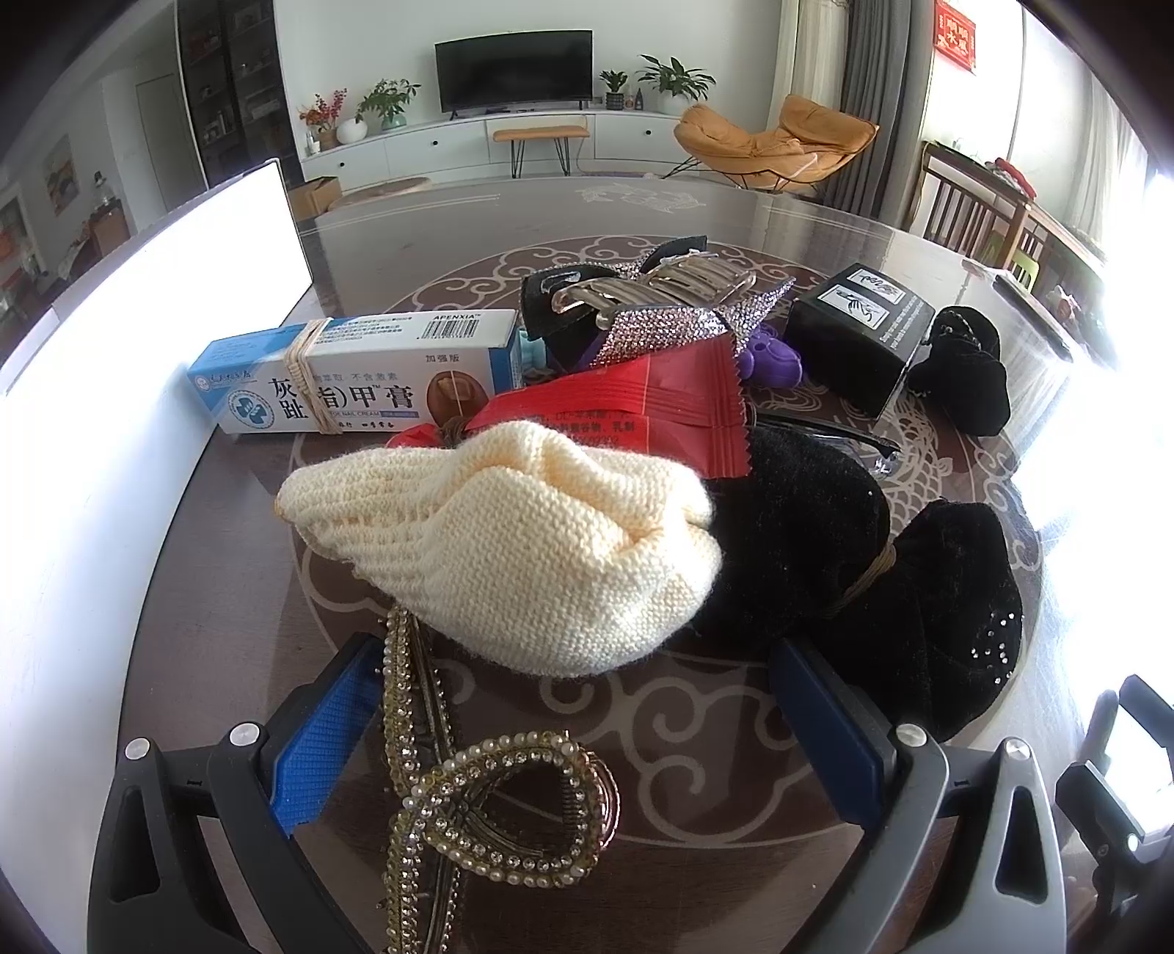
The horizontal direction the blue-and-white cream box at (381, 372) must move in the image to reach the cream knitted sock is right.
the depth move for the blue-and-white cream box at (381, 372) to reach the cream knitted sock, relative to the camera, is closer
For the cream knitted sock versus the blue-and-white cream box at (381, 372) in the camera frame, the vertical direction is down.
